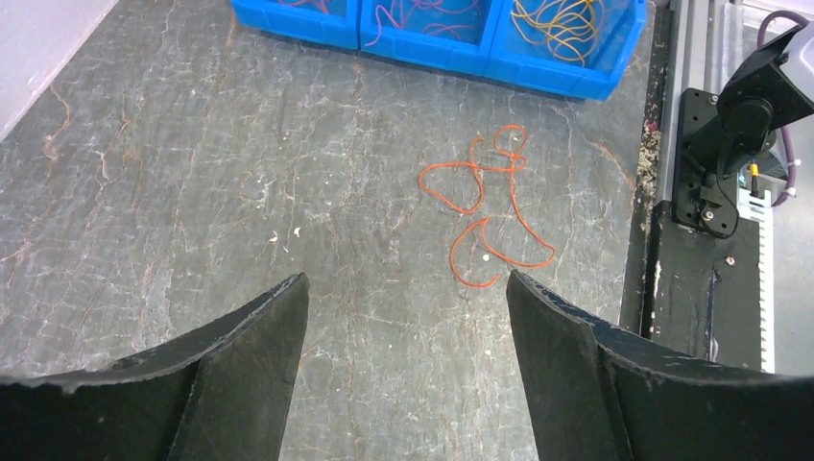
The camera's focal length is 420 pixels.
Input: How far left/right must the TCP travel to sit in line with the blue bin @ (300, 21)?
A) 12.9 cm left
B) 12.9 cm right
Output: A
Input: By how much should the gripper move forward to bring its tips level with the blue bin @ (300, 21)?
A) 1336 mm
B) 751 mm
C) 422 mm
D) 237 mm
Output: C
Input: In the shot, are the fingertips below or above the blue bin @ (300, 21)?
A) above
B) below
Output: B
